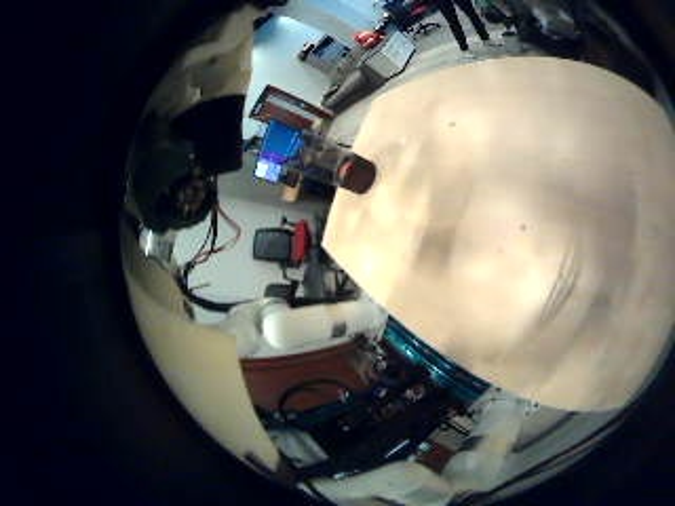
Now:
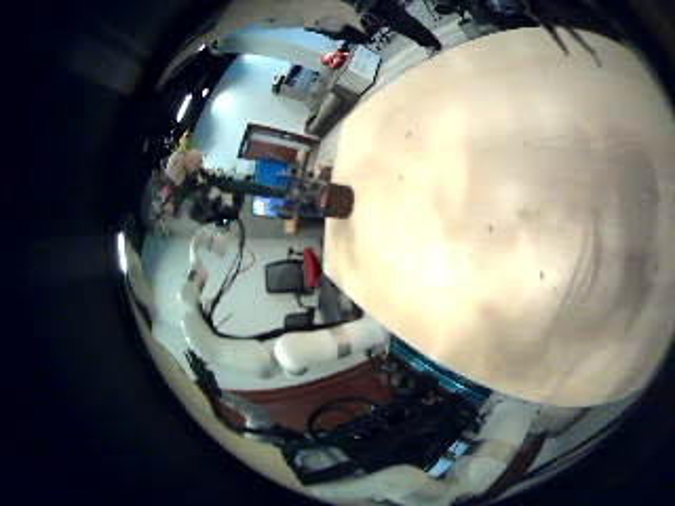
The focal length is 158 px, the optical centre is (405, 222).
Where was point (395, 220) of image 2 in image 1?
[421, 204]
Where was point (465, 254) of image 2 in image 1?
[492, 248]
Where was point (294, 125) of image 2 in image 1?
[312, 95]
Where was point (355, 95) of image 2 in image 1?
[381, 79]
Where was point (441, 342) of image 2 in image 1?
[449, 333]
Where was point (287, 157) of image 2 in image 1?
[300, 125]
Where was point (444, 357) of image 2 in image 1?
[447, 349]
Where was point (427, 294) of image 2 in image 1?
[443, 283]
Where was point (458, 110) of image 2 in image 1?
[506, 116]
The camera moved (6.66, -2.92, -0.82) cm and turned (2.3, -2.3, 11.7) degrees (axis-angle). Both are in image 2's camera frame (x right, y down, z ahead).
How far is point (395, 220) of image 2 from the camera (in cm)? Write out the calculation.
Match in image 1: (421, 204)
Lens distortion: small
Without the rotation = (421, 204) rotated by (-2.3, 2.3, -11.7) degrees = (424, 207)
Disparity in x = 424 - 395 = 29 px
Pixels from centre = 424 - 405 = 19 px
Depth = (focal length · move right - pixels from centre · move ahead) / disparity = (158 · 6.66 - 19 · (-0.82)) / 29 = (1052.28 - (-15.58)) / 29 = 1067.86 / 29 = 36.8 cm
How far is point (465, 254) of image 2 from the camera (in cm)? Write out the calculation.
Match in image 1: (492, 248)
Lens distortion: too large to triangulate
Depth by eye ≈ 24.5 cm
